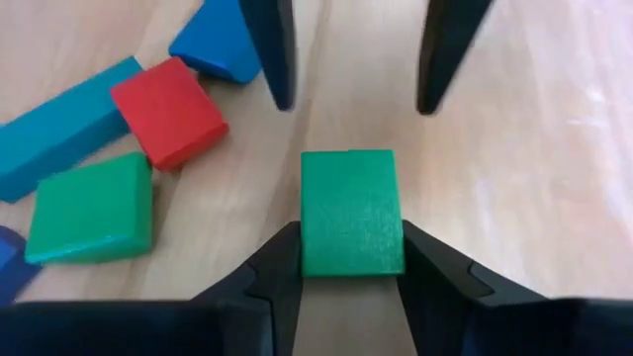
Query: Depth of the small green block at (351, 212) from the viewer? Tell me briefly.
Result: Somewhere near 9.7cm.
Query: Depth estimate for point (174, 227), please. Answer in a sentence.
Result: It's about 11.8cm away.
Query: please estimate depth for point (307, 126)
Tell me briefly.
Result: Maybe 13.3cm.
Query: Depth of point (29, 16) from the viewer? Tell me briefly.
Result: 16.8cm from the camera.
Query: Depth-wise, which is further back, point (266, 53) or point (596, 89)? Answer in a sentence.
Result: My answer is point (596, 89).
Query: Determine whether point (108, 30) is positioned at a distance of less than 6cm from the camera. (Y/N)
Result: N
